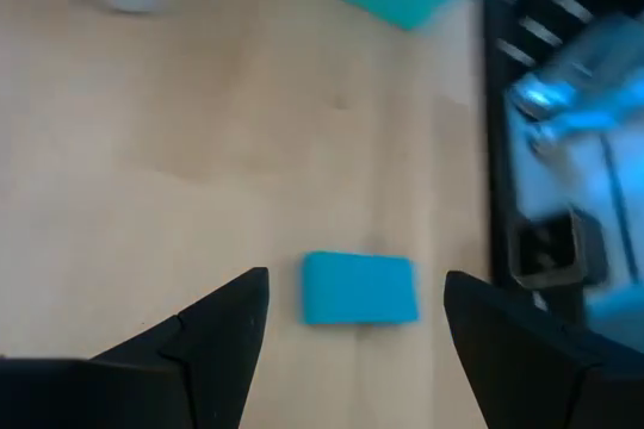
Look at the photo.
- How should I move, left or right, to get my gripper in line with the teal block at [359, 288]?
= right
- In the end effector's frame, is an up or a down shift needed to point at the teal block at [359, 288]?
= down
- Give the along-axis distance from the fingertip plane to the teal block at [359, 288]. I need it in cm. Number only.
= 8.0
